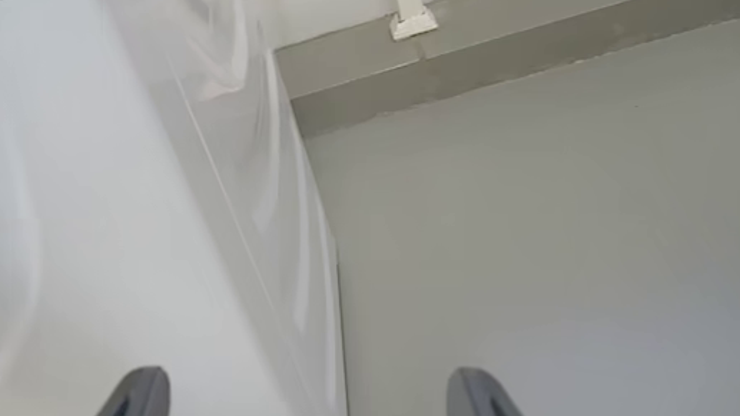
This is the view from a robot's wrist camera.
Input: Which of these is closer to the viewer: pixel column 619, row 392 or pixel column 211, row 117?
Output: pixel column 211, row 117
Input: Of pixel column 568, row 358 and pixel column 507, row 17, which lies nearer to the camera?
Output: pixel column 568, row 358
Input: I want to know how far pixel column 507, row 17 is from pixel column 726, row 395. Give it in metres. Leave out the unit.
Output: 0.686
